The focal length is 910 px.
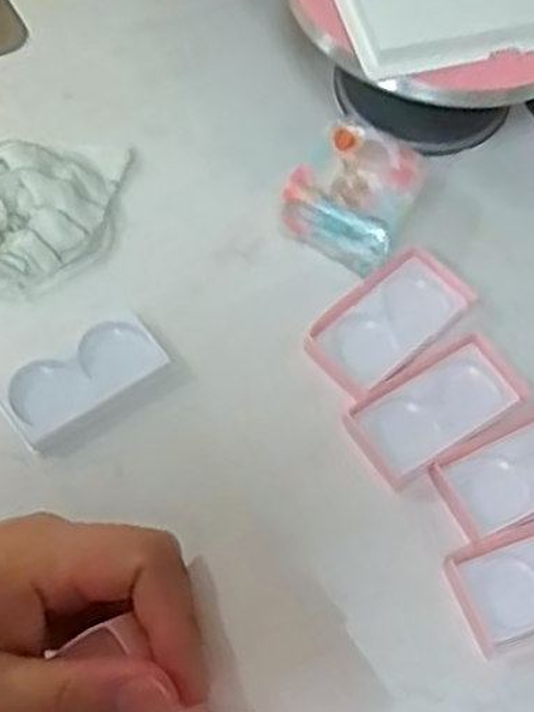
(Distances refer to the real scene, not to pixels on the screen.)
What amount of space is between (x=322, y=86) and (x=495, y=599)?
1.831 ft

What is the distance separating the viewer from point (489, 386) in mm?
801

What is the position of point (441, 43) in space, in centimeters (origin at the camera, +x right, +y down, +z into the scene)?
(14.5, -25.6, 78.9)

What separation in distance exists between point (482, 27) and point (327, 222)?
0.20 m

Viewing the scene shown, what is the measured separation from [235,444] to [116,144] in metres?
0.35

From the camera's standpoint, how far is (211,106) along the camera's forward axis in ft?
3.23

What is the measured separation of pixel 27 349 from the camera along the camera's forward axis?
778mm

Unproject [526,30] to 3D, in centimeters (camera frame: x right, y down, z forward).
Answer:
(21.8, -27.0, 80.1)

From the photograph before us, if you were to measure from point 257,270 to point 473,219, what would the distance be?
0.22 m

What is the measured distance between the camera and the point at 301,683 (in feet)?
2.30

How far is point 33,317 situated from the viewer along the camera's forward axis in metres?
0.80

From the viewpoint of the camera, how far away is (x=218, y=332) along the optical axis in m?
0.81

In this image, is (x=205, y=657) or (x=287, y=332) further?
(x=287, y=332)

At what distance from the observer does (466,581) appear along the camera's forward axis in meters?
0.71

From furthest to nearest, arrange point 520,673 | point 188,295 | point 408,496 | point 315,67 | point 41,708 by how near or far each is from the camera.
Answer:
point 315,67 > point 188,295 > point 408,496 > point 520,673 > point 41,708

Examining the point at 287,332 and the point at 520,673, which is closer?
the point at 520,673

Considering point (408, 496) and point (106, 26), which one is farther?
point (106, 26)

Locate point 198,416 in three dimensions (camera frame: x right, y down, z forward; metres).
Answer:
(-0.058, 0.052, 0.765)

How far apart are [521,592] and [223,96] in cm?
59.4

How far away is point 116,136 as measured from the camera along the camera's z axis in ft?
3.08

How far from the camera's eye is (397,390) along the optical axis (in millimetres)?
776

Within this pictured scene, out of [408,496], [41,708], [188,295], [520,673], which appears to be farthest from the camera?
[188,295]

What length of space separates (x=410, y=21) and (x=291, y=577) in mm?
479
